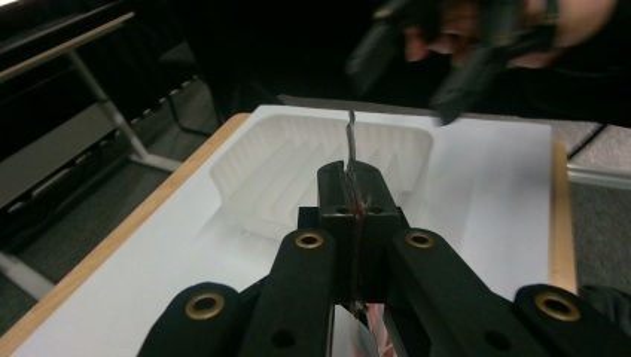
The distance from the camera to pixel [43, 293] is 1233 millimetres.
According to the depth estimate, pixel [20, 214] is 1724 millimetres from the camera.
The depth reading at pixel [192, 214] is 469 millimetres.
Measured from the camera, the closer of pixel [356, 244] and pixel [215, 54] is pixel [356, 244].
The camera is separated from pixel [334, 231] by 82 millimetres.
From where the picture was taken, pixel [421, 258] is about 67 millimetres away.
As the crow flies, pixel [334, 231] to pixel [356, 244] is 7 millimetres.
